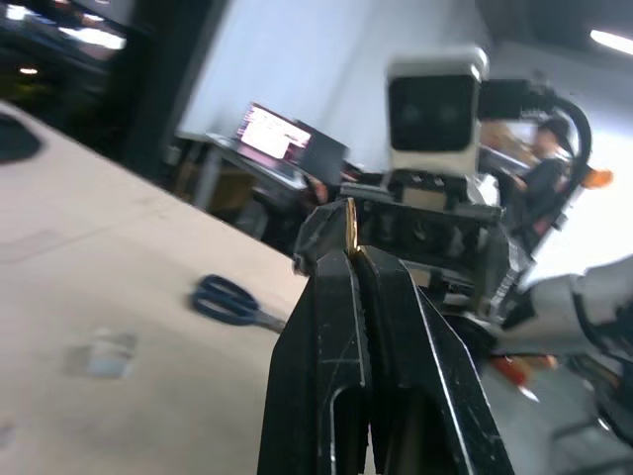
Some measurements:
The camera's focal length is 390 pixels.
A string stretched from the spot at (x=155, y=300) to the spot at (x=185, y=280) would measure 56 millimetres.
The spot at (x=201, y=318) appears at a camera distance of 376 millimetres.
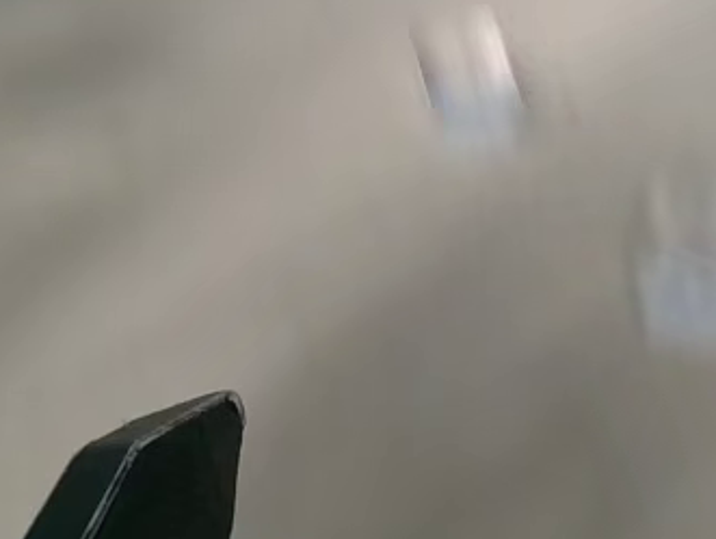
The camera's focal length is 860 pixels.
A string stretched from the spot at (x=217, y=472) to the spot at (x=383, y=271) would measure 154 millimetres.
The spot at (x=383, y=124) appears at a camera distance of 290 millimetres.
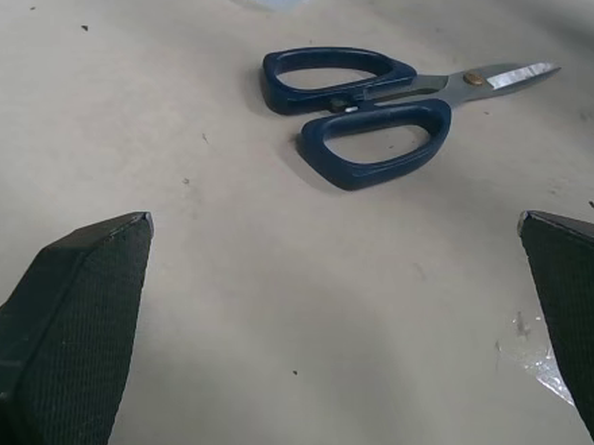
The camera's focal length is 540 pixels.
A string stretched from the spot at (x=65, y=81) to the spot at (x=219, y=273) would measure 103 millimetres.
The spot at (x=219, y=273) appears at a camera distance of 155 millimetres.
